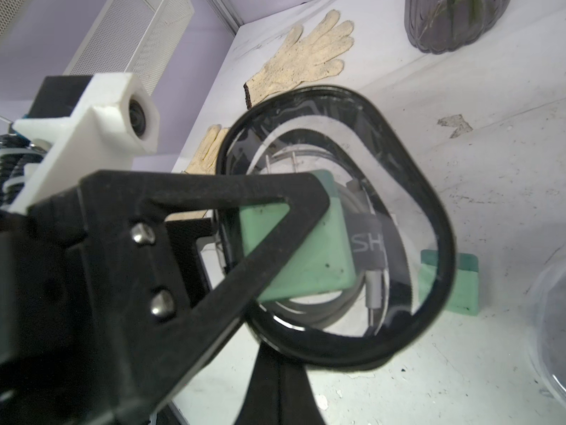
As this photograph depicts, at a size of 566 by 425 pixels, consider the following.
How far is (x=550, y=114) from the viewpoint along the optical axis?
22.7 centimetres

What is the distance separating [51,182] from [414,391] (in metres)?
0.284

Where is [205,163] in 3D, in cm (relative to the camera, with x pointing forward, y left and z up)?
(47.7, 15.8, 9.3)

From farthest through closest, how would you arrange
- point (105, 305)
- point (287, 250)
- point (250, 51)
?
point (250, 51)
point (287, 250)
point (105, 305)

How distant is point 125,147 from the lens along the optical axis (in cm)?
11.9

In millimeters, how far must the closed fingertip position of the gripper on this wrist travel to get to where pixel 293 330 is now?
16

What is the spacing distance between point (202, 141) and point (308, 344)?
500mm

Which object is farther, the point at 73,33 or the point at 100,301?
the point at 73,33

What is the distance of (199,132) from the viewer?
1.795 ft

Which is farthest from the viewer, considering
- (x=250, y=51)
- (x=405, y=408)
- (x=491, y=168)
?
(x=250, y=51)

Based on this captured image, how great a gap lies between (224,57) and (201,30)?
0.078 meters

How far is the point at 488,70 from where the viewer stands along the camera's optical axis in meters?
0.268

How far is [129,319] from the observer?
0.194 ft

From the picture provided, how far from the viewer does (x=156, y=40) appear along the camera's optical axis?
0.386 m

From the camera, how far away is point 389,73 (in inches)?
13.09

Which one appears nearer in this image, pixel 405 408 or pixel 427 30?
pixel 405 408

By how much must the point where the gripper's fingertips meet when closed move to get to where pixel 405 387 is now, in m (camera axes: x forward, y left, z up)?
(0.120, -0.111, -0.095)

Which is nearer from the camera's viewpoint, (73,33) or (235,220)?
(235,220)

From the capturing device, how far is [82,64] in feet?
1.331

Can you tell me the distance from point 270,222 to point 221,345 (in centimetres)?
4.1

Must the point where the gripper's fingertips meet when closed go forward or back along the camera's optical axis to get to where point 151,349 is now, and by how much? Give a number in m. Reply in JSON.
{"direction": "back", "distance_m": 0.038}

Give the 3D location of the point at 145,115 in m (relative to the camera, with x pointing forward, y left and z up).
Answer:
(0.131, 0.077, 0.051)

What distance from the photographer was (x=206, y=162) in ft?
1.563

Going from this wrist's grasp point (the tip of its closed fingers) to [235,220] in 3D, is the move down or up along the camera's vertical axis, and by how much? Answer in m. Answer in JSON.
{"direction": "up", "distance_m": 0.046}

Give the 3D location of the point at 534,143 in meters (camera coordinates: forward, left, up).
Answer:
(0.226, -0.233, 0.059)

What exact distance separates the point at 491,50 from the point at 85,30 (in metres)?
0.621

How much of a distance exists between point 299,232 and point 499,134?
27.6 centimetres
